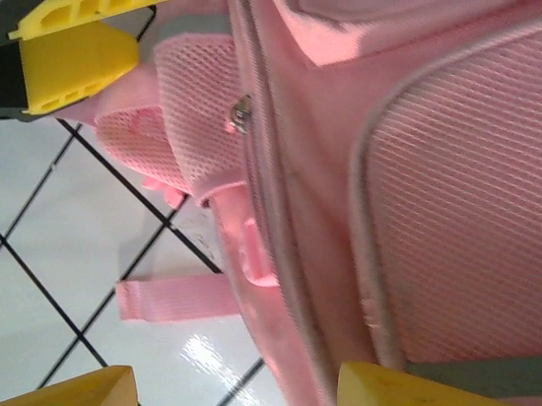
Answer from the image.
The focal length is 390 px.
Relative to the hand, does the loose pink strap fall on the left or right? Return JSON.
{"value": "left"}
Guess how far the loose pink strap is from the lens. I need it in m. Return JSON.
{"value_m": 0.235}
